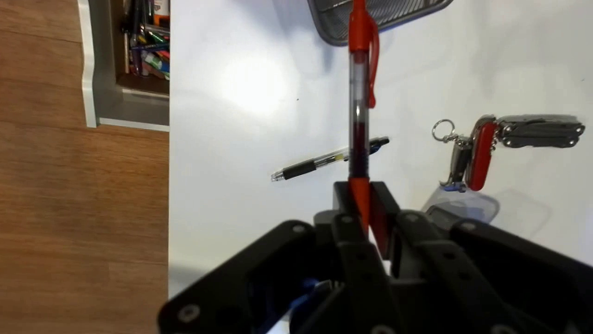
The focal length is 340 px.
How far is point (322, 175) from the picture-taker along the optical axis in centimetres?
41.4

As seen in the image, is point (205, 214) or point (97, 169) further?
point (97, 169)

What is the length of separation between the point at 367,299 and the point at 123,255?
152.5 cm

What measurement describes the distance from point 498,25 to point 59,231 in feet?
5.006

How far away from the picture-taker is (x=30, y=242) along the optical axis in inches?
51.98

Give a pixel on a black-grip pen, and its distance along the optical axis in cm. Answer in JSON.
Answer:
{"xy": [299, 169], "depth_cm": 40.0}

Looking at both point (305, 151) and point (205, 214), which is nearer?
point (305, 151)

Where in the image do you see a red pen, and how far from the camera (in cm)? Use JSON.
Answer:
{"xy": [359, 92], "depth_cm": 16.2}

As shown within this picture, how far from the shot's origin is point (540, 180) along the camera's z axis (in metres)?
0.436

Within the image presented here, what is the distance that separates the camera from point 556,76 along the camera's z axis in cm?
37.6

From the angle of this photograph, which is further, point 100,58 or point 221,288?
point 100,58

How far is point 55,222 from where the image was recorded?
4.227ft

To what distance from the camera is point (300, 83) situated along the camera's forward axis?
361mm

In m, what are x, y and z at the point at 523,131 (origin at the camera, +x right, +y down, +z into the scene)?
(0.252, -0.042, 0.383)

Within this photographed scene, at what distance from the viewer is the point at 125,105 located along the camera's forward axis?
671mm

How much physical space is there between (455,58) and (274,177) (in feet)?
0.786

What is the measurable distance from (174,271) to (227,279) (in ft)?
1.408

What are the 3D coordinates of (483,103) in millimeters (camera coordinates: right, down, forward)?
(209, -74, 385)

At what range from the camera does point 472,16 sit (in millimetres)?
344
